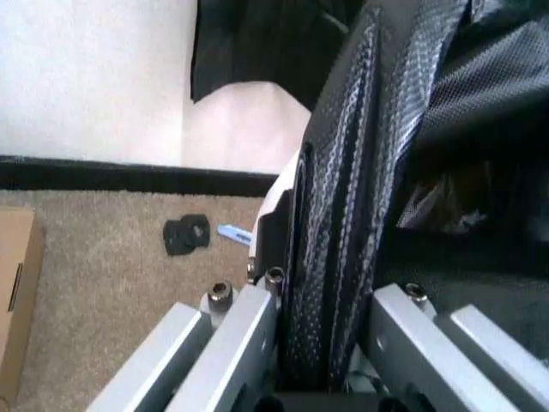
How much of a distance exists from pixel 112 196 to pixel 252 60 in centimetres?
31.1

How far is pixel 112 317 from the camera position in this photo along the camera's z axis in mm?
410

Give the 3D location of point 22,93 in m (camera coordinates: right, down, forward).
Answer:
(-0.340, -0.118, 0.374)

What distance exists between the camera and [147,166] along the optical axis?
0.509 metres

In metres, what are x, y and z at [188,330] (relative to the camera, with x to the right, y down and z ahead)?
(-0.023, 0.024, 0.074)

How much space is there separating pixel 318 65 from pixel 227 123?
0.178m

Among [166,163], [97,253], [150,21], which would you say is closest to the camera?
[150,21]

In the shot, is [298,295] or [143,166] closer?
[298,295]

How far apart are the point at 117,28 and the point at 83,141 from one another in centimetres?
15.9

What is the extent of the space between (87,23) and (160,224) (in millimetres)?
260

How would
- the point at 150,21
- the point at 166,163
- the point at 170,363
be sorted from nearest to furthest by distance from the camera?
the point at 170,363
the point at 150,21
the point at 166,163

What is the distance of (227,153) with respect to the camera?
55.3 centimetres

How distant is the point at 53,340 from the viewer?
0.369 meters

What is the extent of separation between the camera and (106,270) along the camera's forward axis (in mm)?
438

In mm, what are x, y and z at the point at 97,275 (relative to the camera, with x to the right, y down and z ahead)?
(-273, 77, 429)

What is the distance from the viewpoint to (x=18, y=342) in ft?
1.090

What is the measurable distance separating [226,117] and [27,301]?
0.350 meters

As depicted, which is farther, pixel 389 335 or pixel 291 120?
pixel 291 120

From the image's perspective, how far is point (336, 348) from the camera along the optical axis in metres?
0.081

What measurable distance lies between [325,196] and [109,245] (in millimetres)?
480

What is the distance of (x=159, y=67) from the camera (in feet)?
1.351

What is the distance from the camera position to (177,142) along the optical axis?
501 mm
